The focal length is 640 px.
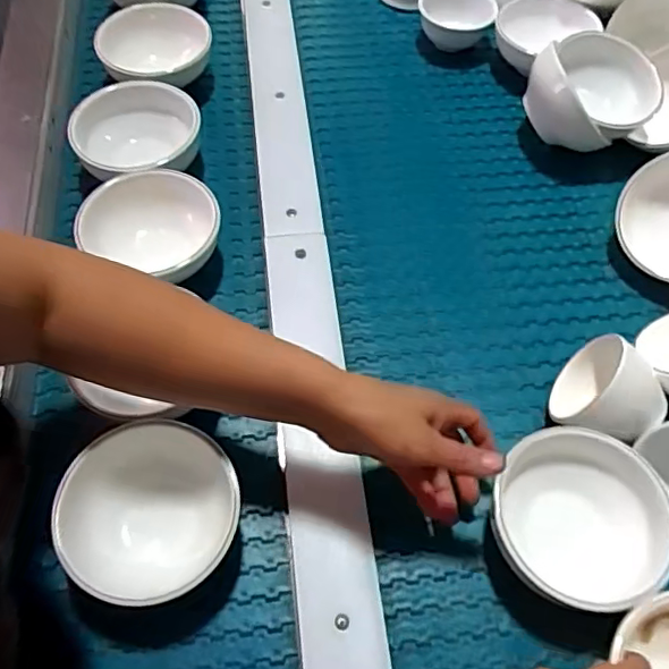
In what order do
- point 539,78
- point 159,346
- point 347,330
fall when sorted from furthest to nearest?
point 539,78
point 347,330
point 159,346

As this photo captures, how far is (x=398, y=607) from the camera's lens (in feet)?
1.451

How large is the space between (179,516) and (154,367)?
0.413 feet

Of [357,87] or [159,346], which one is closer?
[159,346]

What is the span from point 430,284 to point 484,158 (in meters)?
0.178

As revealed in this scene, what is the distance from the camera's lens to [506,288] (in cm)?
57.6

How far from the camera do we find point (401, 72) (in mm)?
726

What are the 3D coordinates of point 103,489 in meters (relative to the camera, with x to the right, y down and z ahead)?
(-0.157, 0.105, 0.438)

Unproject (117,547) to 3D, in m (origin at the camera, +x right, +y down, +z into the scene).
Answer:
(-0.146, 0.143, 0.431)

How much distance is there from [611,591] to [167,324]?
31.8 centimetres

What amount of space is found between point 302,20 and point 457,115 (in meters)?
0.233

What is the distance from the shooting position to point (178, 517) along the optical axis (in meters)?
0.446

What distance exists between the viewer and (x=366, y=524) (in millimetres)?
463

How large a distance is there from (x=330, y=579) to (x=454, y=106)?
19.88 inches

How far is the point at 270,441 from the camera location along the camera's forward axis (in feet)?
1.626

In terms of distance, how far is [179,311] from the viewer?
0.381 m

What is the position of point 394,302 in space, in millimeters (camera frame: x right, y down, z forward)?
(52, -28, 563)

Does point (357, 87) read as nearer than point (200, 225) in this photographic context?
No

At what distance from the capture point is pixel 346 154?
662 mm

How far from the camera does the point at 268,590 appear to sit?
44.4cm

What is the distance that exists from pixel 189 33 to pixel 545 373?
1.653 ft

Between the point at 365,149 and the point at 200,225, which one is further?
the point at 365,149

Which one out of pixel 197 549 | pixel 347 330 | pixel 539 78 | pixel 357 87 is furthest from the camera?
pixel 357 87
